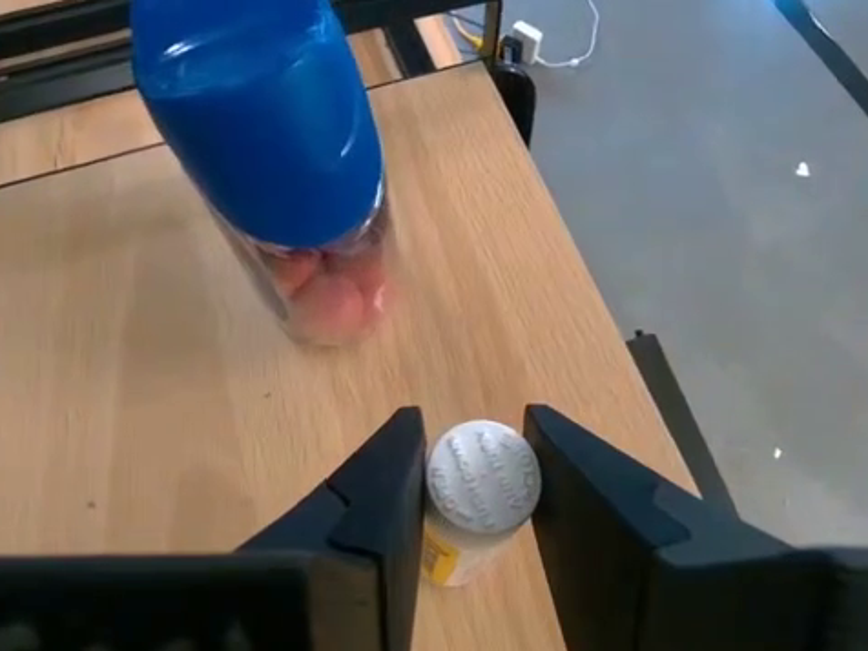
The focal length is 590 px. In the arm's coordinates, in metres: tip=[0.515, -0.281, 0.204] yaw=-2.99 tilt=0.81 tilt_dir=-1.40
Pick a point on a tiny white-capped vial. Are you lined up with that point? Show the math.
Tiny white-capped vial: at (482, 478)
Spot straight below the gripper: (482, 427)
Error right in the picture: about -0.001 m
Error up in the picture: about -0.013 m
Picture right, in the arm's axes = (cos(yaw), sin(yaw)) = (cos(-2.99), sin(-2.99)) = (-0.989, -0.151)
Picture up, in the arm's axes = (-sin(yaw), cos(yaw)) = (0.151, -0.989)
Move = error right * picture right + error up * picture up = -0.001 * (-0.989, -0.151) + (-0.013) * (0.151, -0.989) = (-0.001, 0.013) m
New position = tip + move = (0.515, -0.281) + (-0.001, 0.013) = (0.514, -0.268) m
Distance to move = sqrt((-0.001)^2 + 0.013^2) = 0.013 m
Lined up (within 0.02 m)? 0.013 < 0.02, so yes
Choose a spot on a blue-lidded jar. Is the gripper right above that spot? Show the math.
Blue-lidded jar: at (278, 135)
Spot straight below the gripper: (482, 427)
Error right in the picture: about -0.035 m
Error up in the picture: about 0.043 m
Picture right, in the arm's axes = (cos(yaw), sin(yaw)) = (cos(-2.99), sin(-2.99)) = (-0.989, -0.151)
Picture up, in the arm's axes = (-sin(yaw), cos(yaw)) = (0.151, -0.989)
Move = error right * picture right + error up * picture up = -0.035 * (-0.989, -0.151) + 0.043 * (0.151, -0.989) = (0.041, -0.037) m
New position = tip + move = (0.515, -0.281) + (0.041, -0.037) = (0.556, -0.318) m
Distance to move = sqrt(0.041^2 + (-0.037)^2) = 0.055 m
Lined up (within 0.02 m)? 0.055 >= 0.02, so no
